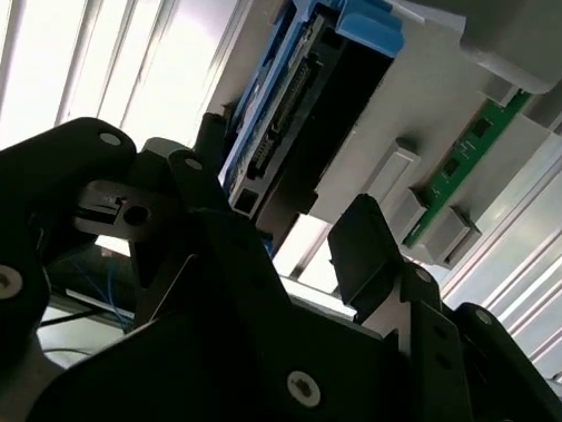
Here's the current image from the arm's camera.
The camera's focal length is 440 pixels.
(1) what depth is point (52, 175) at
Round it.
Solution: Approx. 8cm
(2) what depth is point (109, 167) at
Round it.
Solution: Approx. 10cm
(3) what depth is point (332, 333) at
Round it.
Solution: Approx. 9cm
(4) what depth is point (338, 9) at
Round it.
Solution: Approx. 12cm
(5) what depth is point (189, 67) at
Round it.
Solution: Approx. 27cm
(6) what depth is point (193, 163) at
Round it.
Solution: Approx. 11cm
